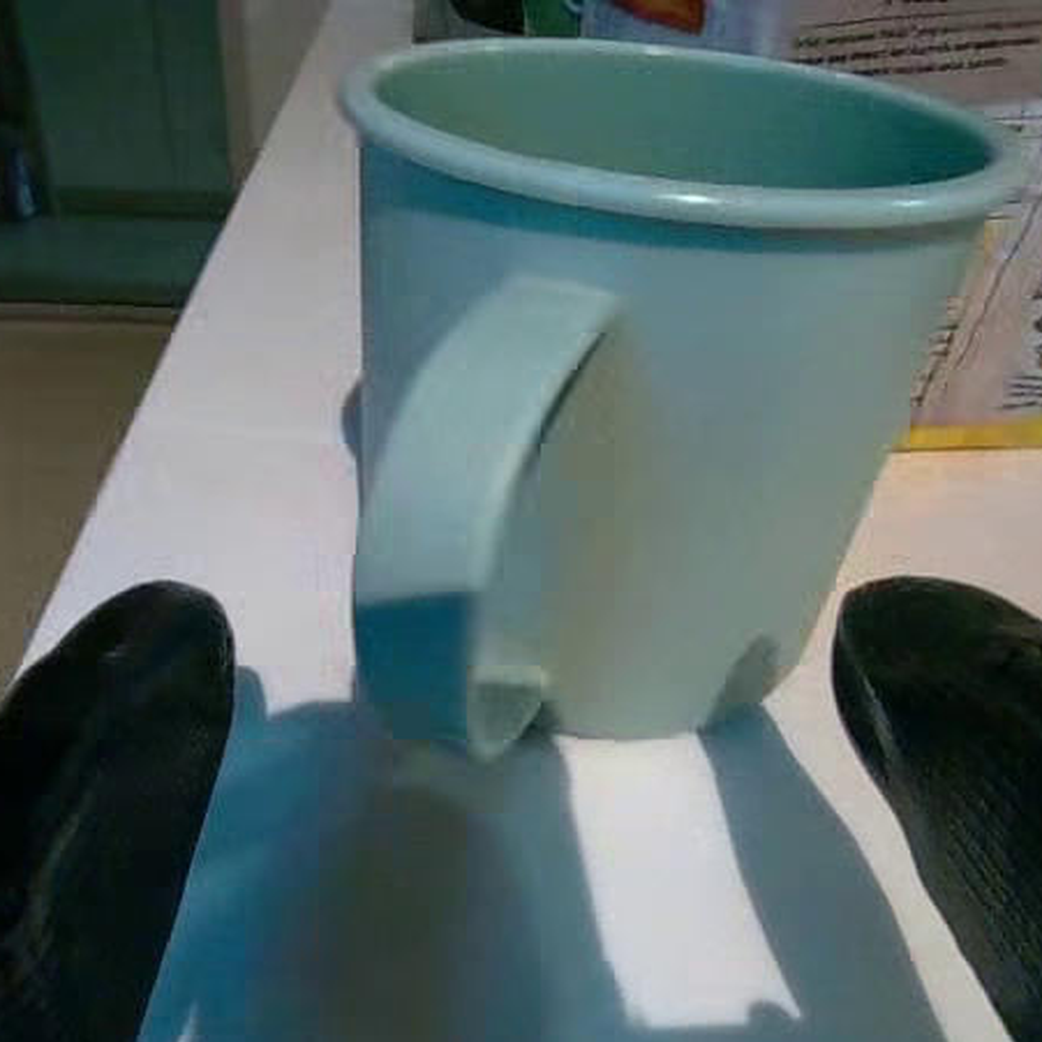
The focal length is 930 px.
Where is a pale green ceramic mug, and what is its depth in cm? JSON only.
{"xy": [652, 370], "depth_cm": 9.7}
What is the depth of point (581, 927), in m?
0.111
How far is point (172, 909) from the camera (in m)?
0.083
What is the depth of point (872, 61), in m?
0.151
